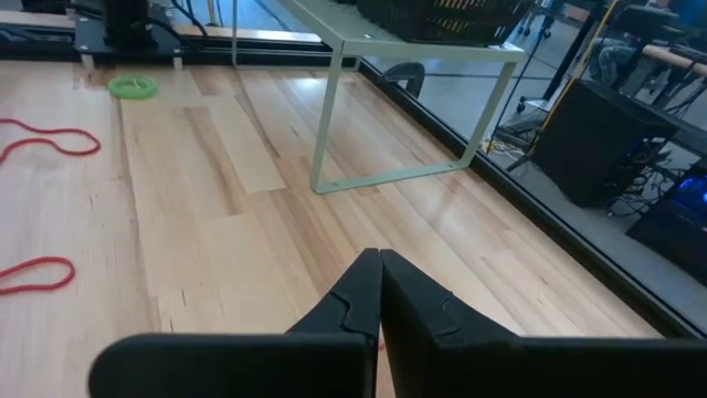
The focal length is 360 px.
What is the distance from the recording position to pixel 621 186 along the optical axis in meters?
2.108

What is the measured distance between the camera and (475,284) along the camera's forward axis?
0.319 m

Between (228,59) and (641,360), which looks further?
(228,59)

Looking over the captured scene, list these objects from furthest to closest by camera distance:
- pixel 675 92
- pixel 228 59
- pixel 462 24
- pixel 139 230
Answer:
1. pixel 675 92
2. pixel 228 59
3. pixel 462 24
4. pixel 139 230

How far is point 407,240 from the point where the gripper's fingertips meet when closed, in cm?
24.0

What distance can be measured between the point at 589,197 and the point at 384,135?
6.747ft

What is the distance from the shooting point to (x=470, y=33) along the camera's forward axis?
33.4 cm

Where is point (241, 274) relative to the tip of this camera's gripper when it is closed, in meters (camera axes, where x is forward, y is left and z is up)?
(0.164, 0.094, -0.038)

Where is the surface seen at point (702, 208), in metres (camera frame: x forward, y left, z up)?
(1.778, -1.759, -0.035)

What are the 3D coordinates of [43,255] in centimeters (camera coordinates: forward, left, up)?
(24.9, 21.6, -3.8)

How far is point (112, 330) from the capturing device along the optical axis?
0.221 m

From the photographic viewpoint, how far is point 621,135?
6.115ft

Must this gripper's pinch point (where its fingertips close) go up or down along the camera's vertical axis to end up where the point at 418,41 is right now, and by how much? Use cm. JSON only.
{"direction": "up", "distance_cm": 15.9}

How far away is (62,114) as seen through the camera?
0.376m

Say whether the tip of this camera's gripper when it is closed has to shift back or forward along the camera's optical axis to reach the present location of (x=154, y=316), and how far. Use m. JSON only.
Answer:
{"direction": "forward", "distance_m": 0.124}

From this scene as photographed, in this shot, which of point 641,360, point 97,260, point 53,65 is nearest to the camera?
point 641,360

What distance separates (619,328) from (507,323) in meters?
0.112

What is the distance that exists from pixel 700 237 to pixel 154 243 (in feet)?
8.031

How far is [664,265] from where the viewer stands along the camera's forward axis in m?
1.849

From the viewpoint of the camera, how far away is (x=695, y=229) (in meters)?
1.806

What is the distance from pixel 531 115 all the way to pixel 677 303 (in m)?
1.686

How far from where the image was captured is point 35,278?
236 millimetres

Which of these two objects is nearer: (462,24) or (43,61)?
(462,24)

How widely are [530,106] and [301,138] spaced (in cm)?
310.2

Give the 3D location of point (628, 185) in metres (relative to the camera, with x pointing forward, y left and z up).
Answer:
(2.123, -1.660, 0.096)

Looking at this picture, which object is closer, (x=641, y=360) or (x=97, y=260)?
(x=641, y=360)

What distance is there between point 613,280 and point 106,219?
465mm
